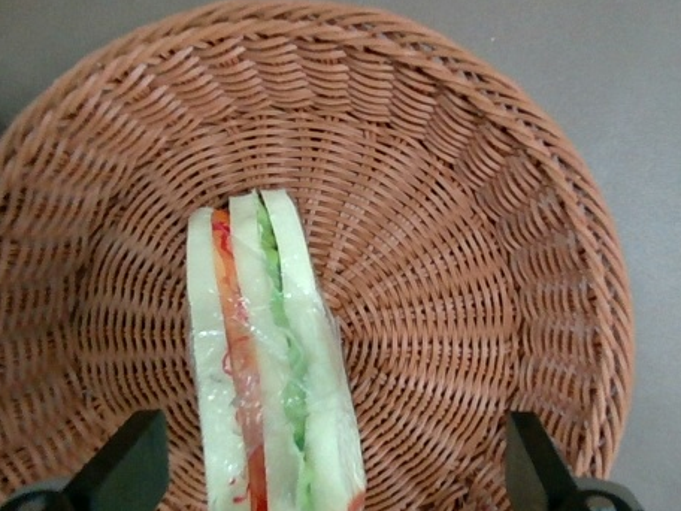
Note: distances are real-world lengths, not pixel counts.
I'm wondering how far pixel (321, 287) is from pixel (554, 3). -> 18.2 centimetres
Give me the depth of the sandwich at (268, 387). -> 20.0 centimetres
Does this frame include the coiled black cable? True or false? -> False
